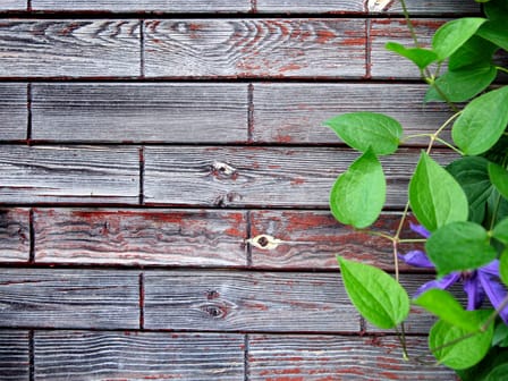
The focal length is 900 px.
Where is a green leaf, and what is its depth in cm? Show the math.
Pixel: (435, 195)
Endpoints: (420, 157), (448, 222)
Span in pixels = √((448 − 420)² + (222 − 157)²) = 71 px
True span ≈ 6.5 cm
Depth = focal length × true span / span in pixels = 900 × 6.5 / 71 = 82.4 cm
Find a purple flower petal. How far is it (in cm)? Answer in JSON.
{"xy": [497, 296], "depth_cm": 87.8}
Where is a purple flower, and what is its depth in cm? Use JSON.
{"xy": [468, 279], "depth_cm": 89.4}
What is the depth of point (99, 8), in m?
1.023
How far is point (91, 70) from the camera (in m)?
1.027
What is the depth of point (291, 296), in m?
1.021
